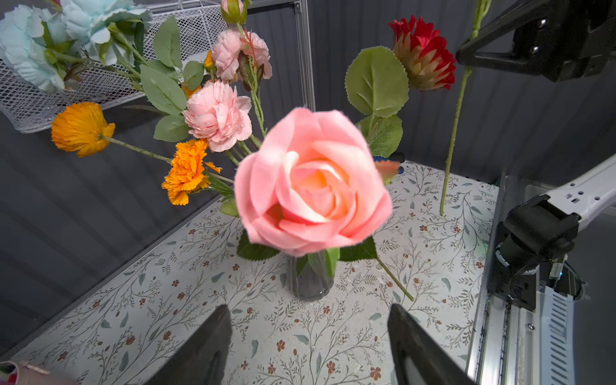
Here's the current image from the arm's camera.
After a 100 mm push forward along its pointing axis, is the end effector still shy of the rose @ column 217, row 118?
Yes

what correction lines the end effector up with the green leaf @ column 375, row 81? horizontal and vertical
77 mm to the right, 83 mm up

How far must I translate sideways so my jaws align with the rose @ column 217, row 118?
95 mm to the left

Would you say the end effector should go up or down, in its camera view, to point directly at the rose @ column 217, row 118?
Up

